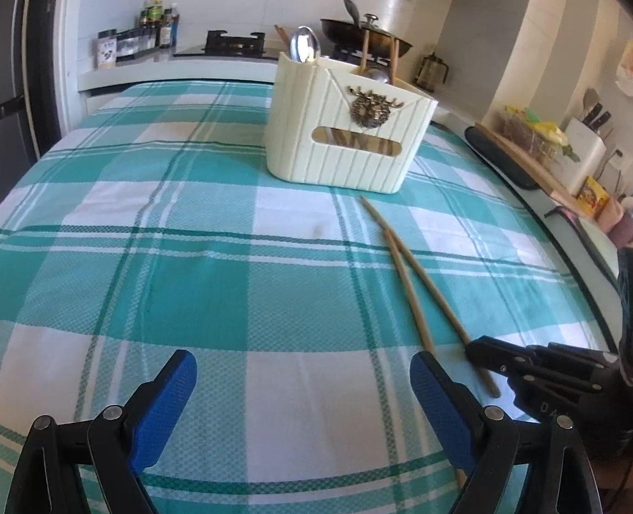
| range the teal-and-white cloth @ (x=166, y=271) to the caddy @ (x=344, y=133) | 202 millimeters |
| real distance the chopsticks @ (x=427, y=278) to point (x=80, y=136) | 502 millimeters |
| nearer item, the teal-and-white cloth @ (x=166, y=271) vs the chopsticks @ (x=427, y=278) | The teal-and-white cloth |
| camera distance point (x=325, y=62) minus the caddy @ (x=344, y=133) | 39 millimeters |
| larger camera distance point (x=135, y=116) or point (x=80, y=136) | Point (x=135, y=116) |
| point (x=157, y=60) observed depth | 497 millimeters |
| depth reading for point (x=179, y=161) | 276 millimeters |
